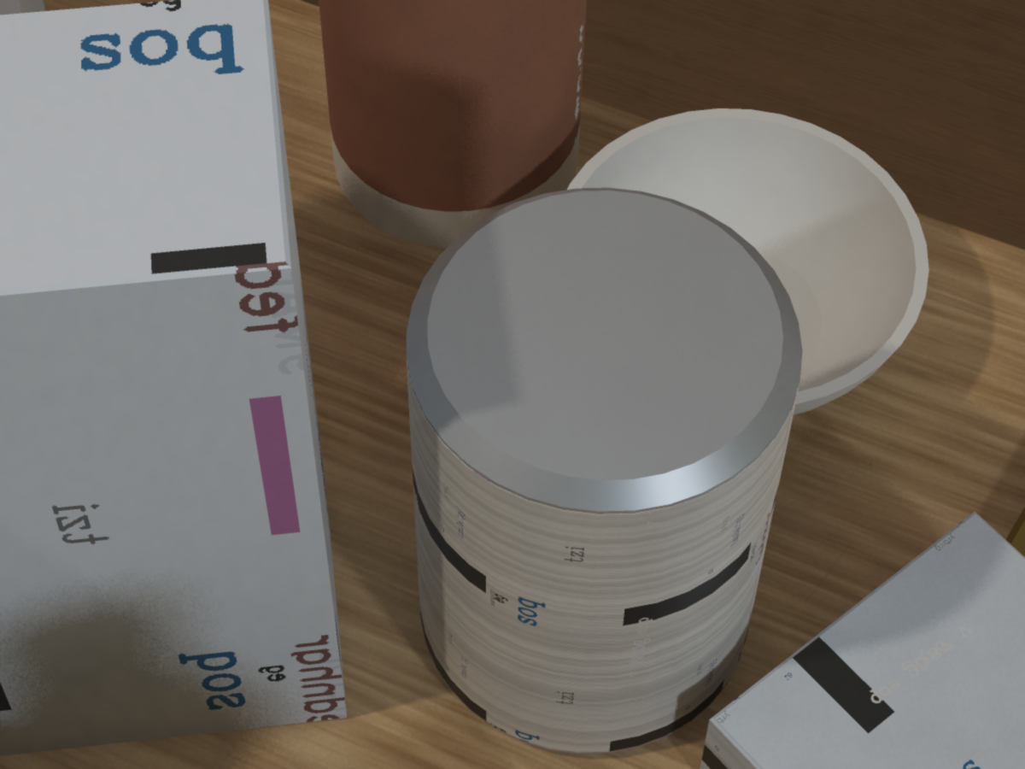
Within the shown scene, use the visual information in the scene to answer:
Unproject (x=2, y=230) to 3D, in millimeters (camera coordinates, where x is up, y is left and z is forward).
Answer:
(25, 81, 347)

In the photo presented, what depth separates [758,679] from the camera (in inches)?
19.15

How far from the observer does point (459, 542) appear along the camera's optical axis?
42.0 cm

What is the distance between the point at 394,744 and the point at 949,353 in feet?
0.557

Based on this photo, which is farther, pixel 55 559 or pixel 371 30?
pixel 371 30

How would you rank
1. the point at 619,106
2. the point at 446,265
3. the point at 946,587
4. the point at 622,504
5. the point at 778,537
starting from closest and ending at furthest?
the point at 622,504, the point at 446,265, the point at 946,587, the point at 778,537, the point at 619,106

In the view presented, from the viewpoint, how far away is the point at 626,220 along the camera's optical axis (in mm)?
419

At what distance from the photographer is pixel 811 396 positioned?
0.492m

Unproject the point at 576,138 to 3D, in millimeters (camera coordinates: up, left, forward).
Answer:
(63, -16, 556)

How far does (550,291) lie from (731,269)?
35 mm

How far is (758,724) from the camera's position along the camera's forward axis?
0.448 metres

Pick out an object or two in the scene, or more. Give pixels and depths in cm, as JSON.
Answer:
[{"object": "can", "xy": [595, 461], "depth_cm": 38.8}]

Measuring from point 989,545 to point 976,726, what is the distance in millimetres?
44

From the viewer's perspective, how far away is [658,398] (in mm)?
396

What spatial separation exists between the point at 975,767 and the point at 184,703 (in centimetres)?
16.5

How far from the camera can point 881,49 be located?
6.076ft

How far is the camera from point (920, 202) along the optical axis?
175.9 centimetres
